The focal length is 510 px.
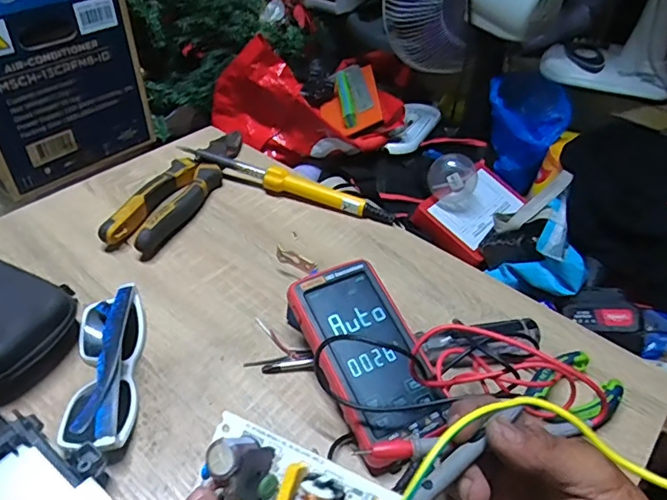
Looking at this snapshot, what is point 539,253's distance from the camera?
84.8 centimetres

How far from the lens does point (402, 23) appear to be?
3.237 ft

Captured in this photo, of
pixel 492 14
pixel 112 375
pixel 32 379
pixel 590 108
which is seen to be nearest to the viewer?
pixel 112 375

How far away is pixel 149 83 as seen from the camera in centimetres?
110.3

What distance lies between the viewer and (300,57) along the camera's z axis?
1142 millimetres

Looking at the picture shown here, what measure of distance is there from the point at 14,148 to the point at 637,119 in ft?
3.73

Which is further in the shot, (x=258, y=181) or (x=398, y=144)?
(x=398, y=144)

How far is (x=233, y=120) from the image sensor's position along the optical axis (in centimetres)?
111.3

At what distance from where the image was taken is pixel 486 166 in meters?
1.11

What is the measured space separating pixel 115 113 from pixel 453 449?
82.1 cm

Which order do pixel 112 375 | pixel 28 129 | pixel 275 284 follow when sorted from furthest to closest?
pixel 28 129, pixel 275 284, pixel 112 375

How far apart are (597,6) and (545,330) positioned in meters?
0.84

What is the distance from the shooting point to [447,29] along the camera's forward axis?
1004 mm

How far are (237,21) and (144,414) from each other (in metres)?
0.95

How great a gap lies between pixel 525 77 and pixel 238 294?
874 millimetres

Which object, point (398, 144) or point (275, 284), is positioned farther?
point (398, 144)

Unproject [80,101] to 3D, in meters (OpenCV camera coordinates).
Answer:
(-0.409, -0.240, 0.827)

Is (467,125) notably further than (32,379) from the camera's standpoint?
Yes

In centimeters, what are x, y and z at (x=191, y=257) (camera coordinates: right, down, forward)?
(-14.0, 0.8, 50.2)

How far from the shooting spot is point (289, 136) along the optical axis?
1.06m

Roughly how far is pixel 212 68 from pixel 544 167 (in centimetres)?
72.4

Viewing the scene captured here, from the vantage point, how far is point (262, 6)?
115.9 cm

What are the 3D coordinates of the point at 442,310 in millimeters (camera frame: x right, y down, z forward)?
(99, 55, 465)
